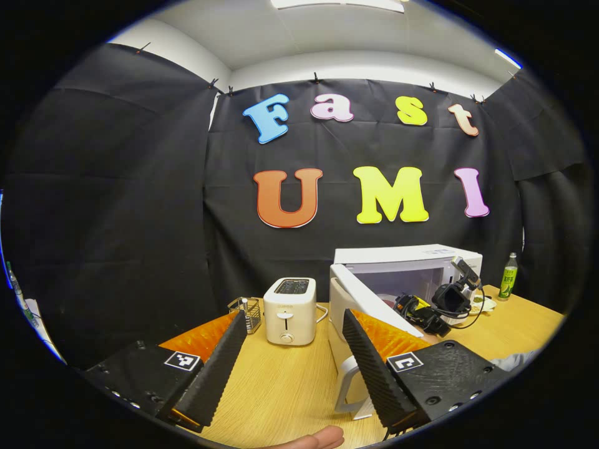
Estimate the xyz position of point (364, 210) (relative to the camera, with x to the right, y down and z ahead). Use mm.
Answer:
(273, -67, 801)

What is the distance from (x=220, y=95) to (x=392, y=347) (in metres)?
1.369

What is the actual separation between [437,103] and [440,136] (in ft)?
1.045

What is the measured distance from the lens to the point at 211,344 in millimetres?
86

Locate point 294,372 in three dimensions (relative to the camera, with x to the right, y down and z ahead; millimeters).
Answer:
(-12, 339, 296)

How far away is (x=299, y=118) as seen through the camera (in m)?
0.862

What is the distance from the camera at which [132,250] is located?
0.497m

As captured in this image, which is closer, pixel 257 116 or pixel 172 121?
pixel 172 121

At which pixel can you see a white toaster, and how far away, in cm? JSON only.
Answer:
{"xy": [291, 309], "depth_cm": 39.3}

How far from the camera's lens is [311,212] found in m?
0.818

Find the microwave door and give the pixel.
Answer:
[364, 299]

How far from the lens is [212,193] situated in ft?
2.658

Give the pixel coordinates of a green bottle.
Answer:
[508, 284]

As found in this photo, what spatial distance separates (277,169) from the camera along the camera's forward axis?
0.858m

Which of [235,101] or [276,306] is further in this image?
[235,101]

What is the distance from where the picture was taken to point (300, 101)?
0.868 m

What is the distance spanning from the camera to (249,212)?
820mm

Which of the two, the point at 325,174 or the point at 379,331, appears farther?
the point at 325,174

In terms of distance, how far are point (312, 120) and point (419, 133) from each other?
0.543 m

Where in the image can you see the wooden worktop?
[280,386]

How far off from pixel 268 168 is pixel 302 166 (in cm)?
15.5
